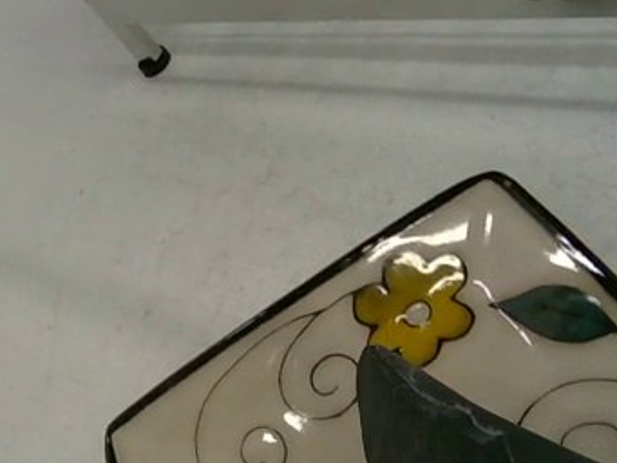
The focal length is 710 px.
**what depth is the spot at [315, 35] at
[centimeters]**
43.1

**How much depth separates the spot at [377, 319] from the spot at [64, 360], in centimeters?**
8.4

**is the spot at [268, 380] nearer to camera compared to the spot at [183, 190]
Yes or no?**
Yes.

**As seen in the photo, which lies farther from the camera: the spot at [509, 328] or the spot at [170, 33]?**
spot at [170, 33]

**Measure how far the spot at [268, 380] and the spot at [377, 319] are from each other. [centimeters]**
5.3

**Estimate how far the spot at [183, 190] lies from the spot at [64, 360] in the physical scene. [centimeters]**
11.9

